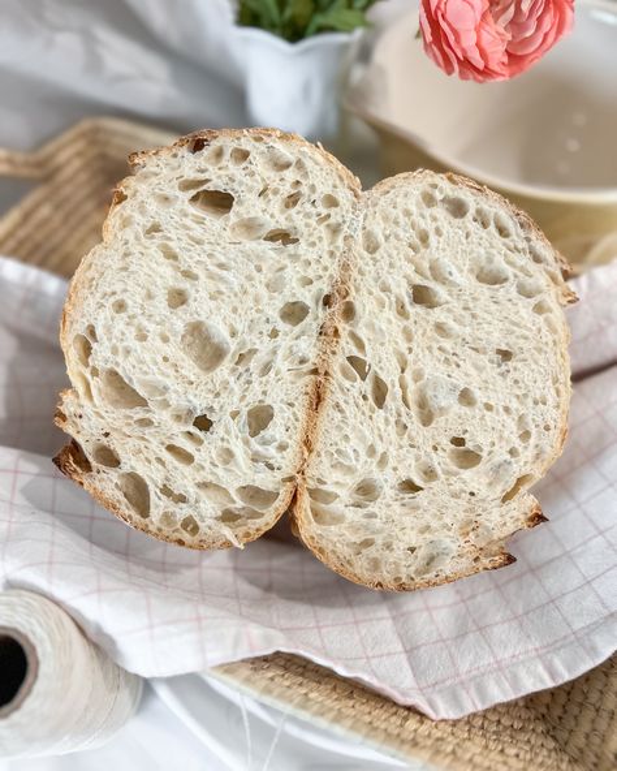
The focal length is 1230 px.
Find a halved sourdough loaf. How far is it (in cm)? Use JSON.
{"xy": [315, 360], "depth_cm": 48.5}
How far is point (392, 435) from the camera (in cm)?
48.1
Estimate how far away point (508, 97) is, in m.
0.659
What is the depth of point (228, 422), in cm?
48.0
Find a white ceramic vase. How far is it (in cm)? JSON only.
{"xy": [296, 80], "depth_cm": 58.4}
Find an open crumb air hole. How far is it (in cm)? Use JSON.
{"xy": [212, 202], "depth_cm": 49.0}
